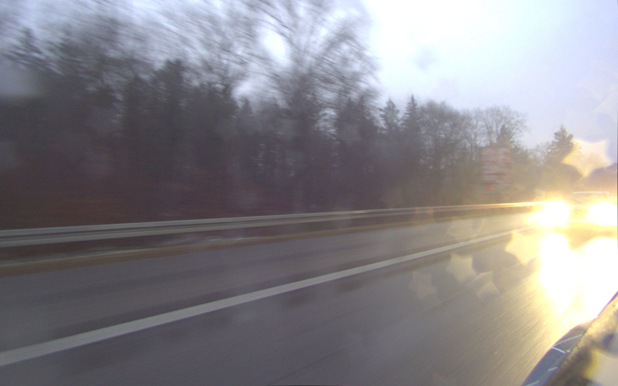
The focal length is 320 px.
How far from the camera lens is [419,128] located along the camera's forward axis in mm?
40802

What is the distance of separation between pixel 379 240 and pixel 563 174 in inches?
2630

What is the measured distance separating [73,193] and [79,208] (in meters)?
0.50

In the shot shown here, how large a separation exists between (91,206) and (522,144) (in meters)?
90.6

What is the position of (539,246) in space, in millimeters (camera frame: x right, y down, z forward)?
(6689, 1556, 9089)

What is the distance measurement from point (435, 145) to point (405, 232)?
32372mm

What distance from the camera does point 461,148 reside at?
4469cm

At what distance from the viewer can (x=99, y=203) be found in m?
11.4

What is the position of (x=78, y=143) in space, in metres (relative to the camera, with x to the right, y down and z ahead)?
(-18.53, -3.57, 26.11)

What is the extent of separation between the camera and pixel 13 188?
9.45m

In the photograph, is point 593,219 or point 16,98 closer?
point 593,219

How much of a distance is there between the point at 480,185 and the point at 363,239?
23597 millimetres

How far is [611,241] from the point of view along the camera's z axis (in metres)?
10.1

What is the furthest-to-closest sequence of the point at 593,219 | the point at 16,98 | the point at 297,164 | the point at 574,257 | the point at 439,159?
the point at 439,159, the point at 16,98, the point at 297,164, the point at 593,219, the point at 574,257

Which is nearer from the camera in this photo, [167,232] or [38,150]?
[167,232]

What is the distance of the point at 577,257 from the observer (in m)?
7.36

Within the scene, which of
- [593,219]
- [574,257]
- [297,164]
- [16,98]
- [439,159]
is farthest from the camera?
[439,159]

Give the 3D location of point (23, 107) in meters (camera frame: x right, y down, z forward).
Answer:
(-28.92, -8.06, 32.88)

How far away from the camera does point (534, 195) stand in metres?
50.5

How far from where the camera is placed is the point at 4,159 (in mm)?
9519

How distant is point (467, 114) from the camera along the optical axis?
43.3m

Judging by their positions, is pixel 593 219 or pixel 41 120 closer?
pixel 593 219

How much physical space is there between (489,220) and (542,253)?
33.4ft
